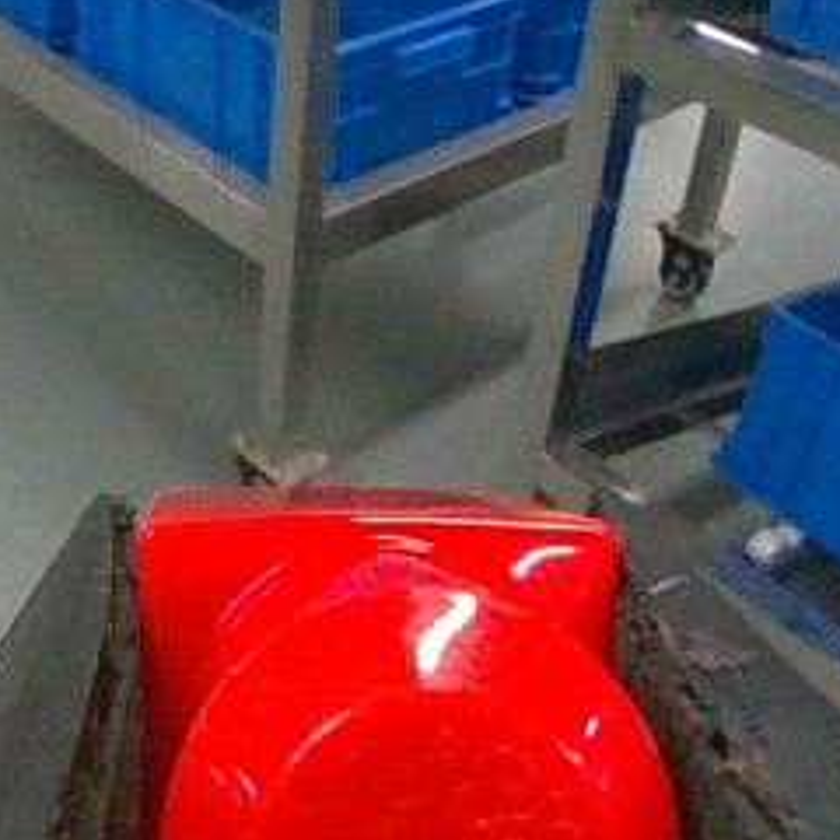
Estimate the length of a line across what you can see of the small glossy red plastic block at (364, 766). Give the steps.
Real size ≈ 2.9 cm
Opposite edges: (148, 766), (659, 766)
Size in the image = 659 − 148 = 511 px
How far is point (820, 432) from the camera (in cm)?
116.3
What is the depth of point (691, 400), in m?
1.410
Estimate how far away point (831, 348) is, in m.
1.144
